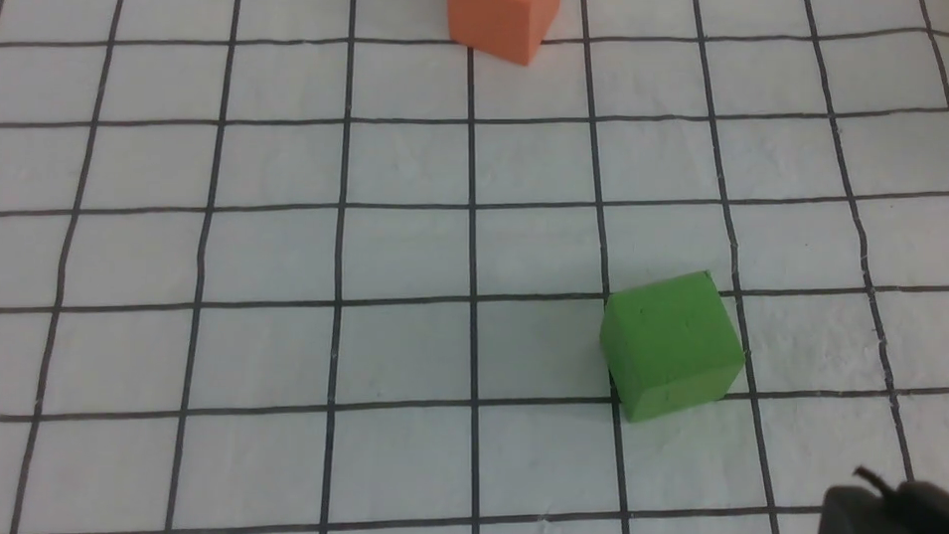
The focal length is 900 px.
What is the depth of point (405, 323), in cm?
32.2
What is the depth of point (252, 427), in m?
0.303
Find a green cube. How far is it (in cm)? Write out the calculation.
Pixel: (671, 343)
Opposite edges: (607, 363), (733, 327)
Size in pixels = sqrt((733 - 607)^2 + (363 - 327)^2) = 131 px
True size ≈ 4.4 cm
Distance from the camera = focal length * true size / size in pixels = 900 * 4.4 / 131 = 30.2 cm
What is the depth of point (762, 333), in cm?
32.7
